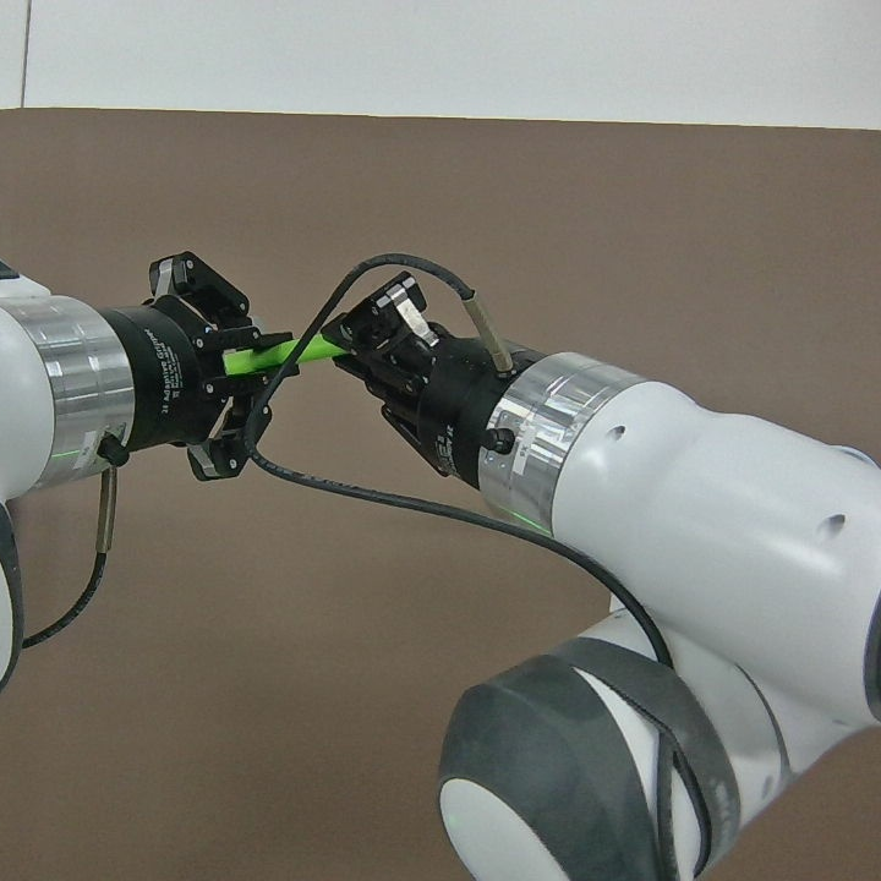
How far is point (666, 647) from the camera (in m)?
0.330
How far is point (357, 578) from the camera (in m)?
0.862
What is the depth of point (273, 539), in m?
0.862
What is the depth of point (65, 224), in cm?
91.3
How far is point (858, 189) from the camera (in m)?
0.931
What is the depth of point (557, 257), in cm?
92.3
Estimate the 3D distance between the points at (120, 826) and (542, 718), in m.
0.667
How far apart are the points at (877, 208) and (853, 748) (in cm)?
57.9
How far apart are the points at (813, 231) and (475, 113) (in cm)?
39.6
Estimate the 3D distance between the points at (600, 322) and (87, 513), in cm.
57.7
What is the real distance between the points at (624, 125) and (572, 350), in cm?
26.5
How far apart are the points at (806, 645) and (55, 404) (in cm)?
29.7
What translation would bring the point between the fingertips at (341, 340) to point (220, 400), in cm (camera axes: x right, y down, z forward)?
-6.8, 4.1, -5.3
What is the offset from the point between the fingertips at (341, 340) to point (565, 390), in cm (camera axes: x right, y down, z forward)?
10.2, 4.3, -18.2
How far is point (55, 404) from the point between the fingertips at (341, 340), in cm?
22.6
